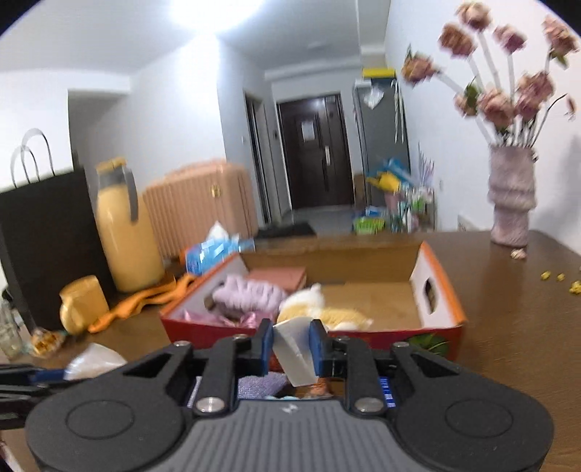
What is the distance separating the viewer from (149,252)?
1.904 feet

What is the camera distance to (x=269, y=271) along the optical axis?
1.556 ft

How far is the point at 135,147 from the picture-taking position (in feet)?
9.389

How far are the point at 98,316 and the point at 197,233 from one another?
333 millimetres

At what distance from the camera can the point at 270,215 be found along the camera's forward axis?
13.440 ft

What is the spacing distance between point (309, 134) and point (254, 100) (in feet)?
4.180

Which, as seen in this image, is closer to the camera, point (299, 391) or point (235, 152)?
point (299, 391)

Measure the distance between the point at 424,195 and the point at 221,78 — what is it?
8.295ft

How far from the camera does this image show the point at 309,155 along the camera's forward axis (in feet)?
15.016

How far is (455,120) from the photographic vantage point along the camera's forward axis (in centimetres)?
117.7

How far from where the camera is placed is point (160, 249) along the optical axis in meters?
0.716

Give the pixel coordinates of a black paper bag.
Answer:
(47, 236)

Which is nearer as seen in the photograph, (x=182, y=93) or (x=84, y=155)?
(x=182, y=93)

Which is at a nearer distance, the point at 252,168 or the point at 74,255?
the point at 74,255

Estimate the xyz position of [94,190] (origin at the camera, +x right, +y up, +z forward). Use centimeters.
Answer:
(-307.0, 111.4, 326.4)

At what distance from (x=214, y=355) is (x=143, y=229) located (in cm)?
58.8

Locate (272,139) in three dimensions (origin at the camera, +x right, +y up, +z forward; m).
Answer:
(-0.323, 2.053, 4.212)

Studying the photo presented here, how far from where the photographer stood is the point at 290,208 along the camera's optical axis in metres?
5.008
